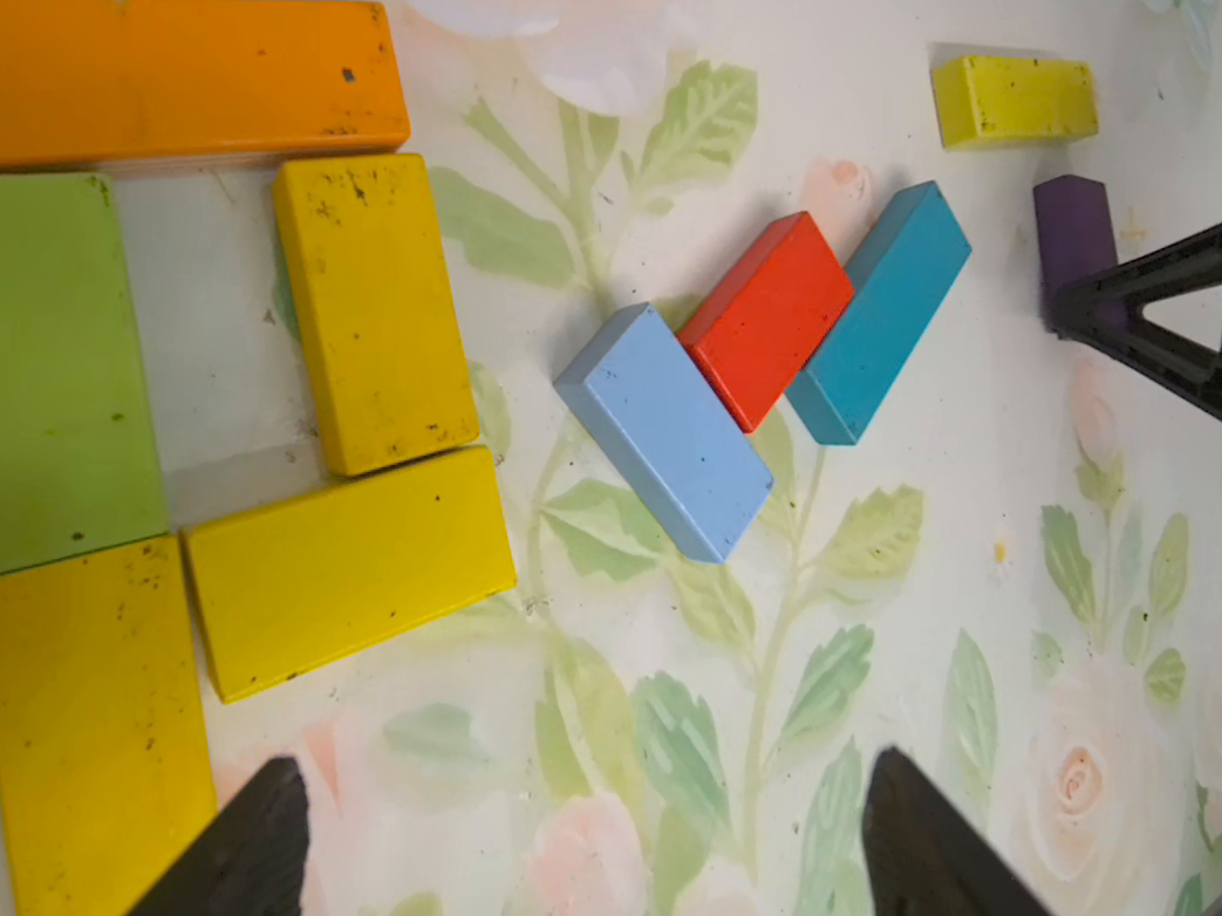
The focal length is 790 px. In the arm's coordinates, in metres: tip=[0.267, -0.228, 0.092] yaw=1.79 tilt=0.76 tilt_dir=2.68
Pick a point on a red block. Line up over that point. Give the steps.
Red block: at (766, 315)
Where the gripper would land: (387, 645)
Error right in the image ≈ 0.100 m
Error up in the image ≈ 0.073 m
Image right, in the arm's axes = (cos(yaw), sin(yaw)) = (cos(1.79), sin(1.79)) = (-0.217, 0.976)
Image up, in the arm's axes = (-sin(yaw), cos(yaw)) = (-0.976, -0.217)
Move = error right * image right + error up * image up = 0.100 * (-0.217, 0.976) + 0.073 * (-0.976, -0.217) = (-0.093, 0.082) m
New position = tip + move = (0.267, -0.228) + (-0.093, 0.082) = (0.174, -0.146) m
Length of the move = sqrt((-0.093)^2 + 0.082^2) = 0.124 m
Lined up before moving (within 0.02 m)? 0.124 >= 0.02, so no
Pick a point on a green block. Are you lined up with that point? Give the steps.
Green block: at (32, 373)
Where the gripper would land: (387, 645)
Error right in the image ≈ -0.064 m
Error up in the image ≈ 0.051 m
Image right, in the arm's axes = (cos(yaw), sin(yaw)) = (cos(1.79), sin(1.79)) = (-0.217, 0.976)
Image up, in the arm's axes = (-sin(yaw), cos(yaw)) = (-0.976, -0.217)
Move = error right * image right + error up * image up = -0.064 * (-0.217, 0.976) + 0.051 * (-0.976, -0.217) = (-0.036, -0.074) m
New position = tip + move = (0.267, -0.228) + (-0.036, -0.074) = (0.231, -0.302) m
Length of the move = sqrt((-0.036)^2 + (-0.074)^2) = 0.082 m
Lined up (within 0.02 m)? 0.082 >= 0.02, so no
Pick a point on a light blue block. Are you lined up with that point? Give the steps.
Light blue block: at (664, 432)
Where the gripper would land: (387, 645)
Error right in the image ≈ 0.065 m
Error up in the image ≈ 0.042 m
Image right, in the arm's axes = (cos(yaw), sin(yaw)) = (cos(1.79), sin(1.79)) = (-0.217, 0.976)
Image up, in the arm's axes = (-sin(yaw), cos(yaw)) = (-0.976, -0.217)
Move = error right * image right + error up * image up = 0.065 * (-0.217, 0.976) + 0.042 * (-0.976, -0.217) = (-0.055, 0.054) m
New position = tip + move = (0.267, -0.228) + (-0.055, 0.054) = (0.212, -0.174) m
Length of the move = sqrt((-0.055)^2 + 0.054^2) = 0.077 m
Lined up (within 0.02 m)? 0.077 >= 0.02, so no
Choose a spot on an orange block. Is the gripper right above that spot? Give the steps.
Orange block: at (129, 73)
Where the gripper would land: (387, 645)
Error right in the image ≈ -0.053 m
Error up in the image ≈ 0.102 m
Image right, in the arm's axes = (cos(yaw), sin(yaw)) = (cos(1.79), sin(1.79)) = (-0.217, 0.976)
Image up, in the arm's axes = (-sin(yaw), cos(yaw)) = (-0.976, -0.217)
Move = error right * image right + error up * image up = -0.053 * (-0.217, 0.976) + 0.102 * (-0.976, -0.217) = (-0.088, -0.074) m
New position = tip + move = (0.267, -0.228) + (-0.088, -0.074) = (0.179, -0.302) m
Length of the move = sqrt((-0.088)^2 + (-0.074)^2) = 0.115 m
Lined up (within 0.02 m)? 0.115 >= 0.02, so no
